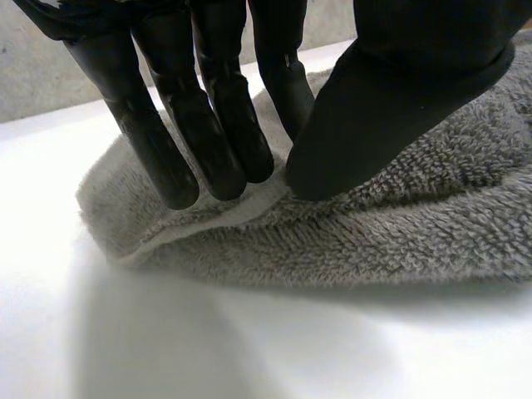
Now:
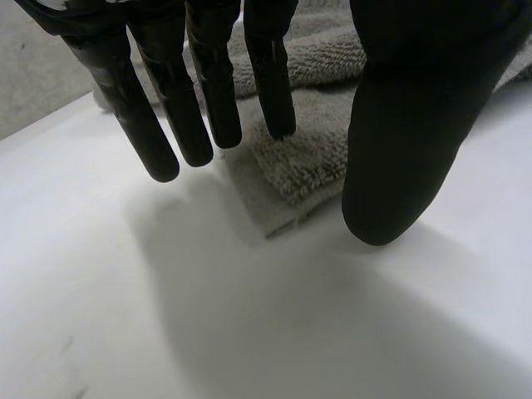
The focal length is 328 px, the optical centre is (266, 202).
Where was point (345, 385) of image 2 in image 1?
out of view
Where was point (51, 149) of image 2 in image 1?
[0, 161]
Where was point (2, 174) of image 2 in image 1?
out of view
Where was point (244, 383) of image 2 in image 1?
out of view
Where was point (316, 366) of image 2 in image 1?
out of view
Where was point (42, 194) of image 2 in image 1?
out of view
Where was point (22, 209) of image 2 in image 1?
out of view
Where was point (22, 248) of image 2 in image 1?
out of view
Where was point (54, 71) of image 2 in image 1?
[31, 80]
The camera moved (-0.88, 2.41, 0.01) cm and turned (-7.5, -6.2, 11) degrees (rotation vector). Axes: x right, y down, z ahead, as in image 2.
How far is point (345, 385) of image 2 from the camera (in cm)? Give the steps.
Match in image 1: out of view, so can't triangulate
Depth by eye ≈ 16.0 cm
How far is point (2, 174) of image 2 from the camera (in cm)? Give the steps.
Match in image 1: out of view, so can't triangulate
Depth by eye ≈ 38.2 cm
